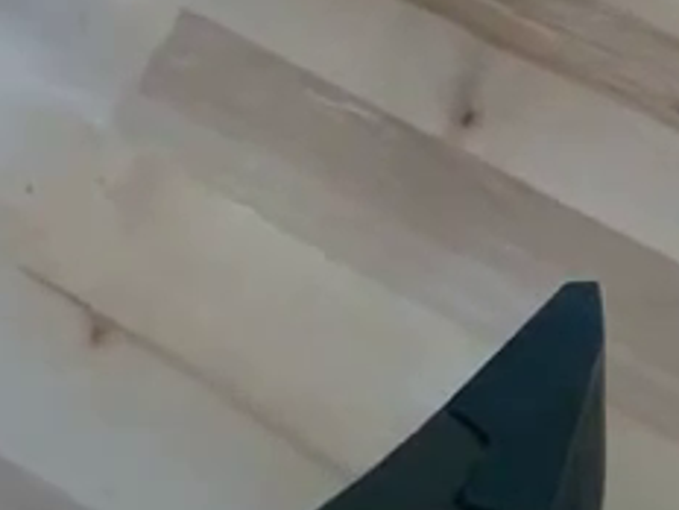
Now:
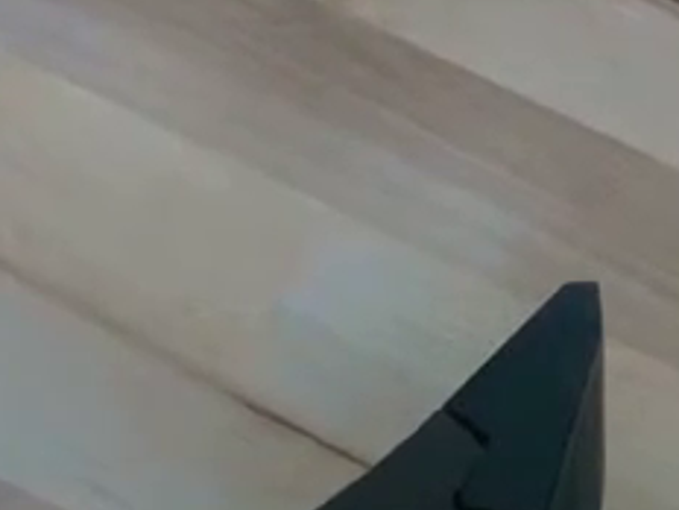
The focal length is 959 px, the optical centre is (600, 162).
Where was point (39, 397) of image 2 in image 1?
[183, 471]
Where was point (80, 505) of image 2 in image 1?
out of view
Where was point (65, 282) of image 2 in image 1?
[213, 372]
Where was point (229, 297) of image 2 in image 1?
[351, 392]
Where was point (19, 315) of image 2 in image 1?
[172, 398]
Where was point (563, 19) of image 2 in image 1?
[648, 162]
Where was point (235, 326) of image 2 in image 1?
[354, 418]
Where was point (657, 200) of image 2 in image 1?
out of view
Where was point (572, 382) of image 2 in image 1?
on the gripper
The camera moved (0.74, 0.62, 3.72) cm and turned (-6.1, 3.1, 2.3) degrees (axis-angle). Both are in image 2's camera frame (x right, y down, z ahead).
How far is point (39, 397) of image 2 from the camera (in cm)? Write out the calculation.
Same point in image 1: (183, 471)
Lens distortion: small
With the camera's turn undone = (183, 471) rotated by (6.1, -3.1, -2.3) degrees = (144, 385)
Shift in x = 144 − 39 = 105 px
Pixels from centre = 144 − 600 = -456 px
Depth = (focal length × move right − pixels from centre × move ahead) ÷ shift = (959 × 0.74 − (-456) × 3.72) ÷ 105 = (709.66 − (-1696.32)) ÷ 105 = 2405.98 ÷ 105 = 22.9 cm
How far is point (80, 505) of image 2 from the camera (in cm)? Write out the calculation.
Same point in image 1: out of view, so can't triangulate
Depth ≈ 22.3 cm
